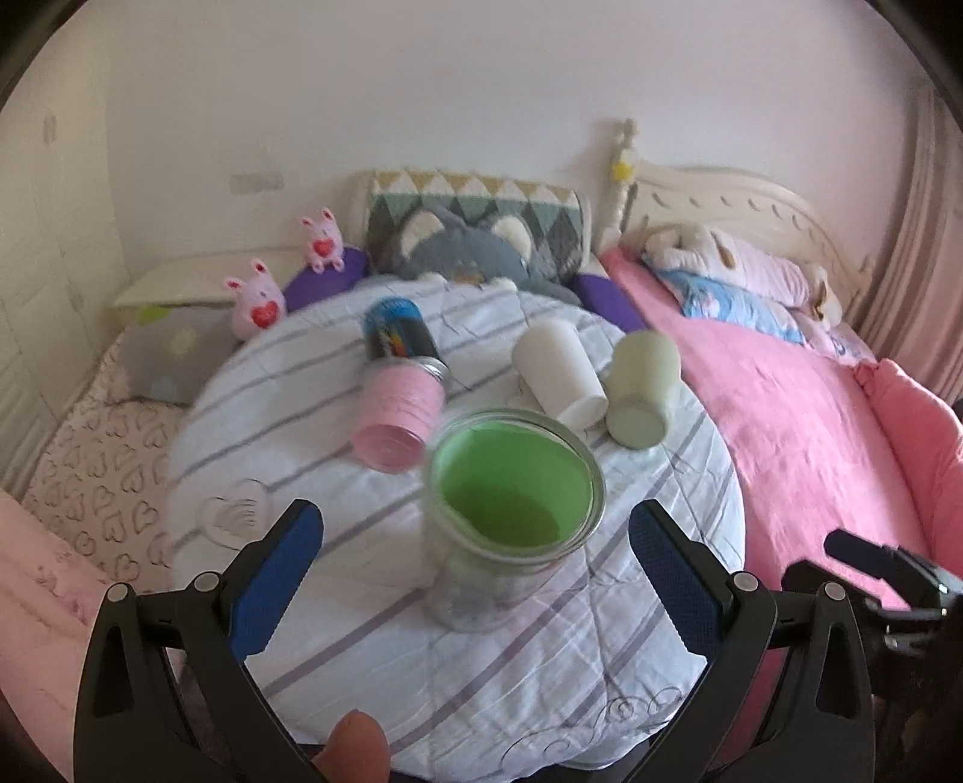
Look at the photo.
Q1. If the arm swaps the places of the pink cup located at (402, 398) and the white paper cup located at (549, 357), which way does the pink cup located at (402, 398) travel in the image, right or left?
A1. right

Q2. In this photo, which edge of the white paper cup located at (549, 357) faces toward the pink cup located at (402, 398): right or left?
A2. left

